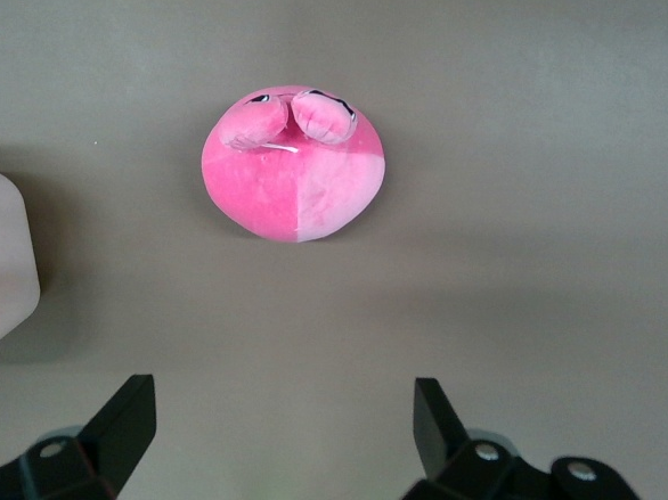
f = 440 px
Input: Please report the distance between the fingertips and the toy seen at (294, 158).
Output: 25.4 centimeters
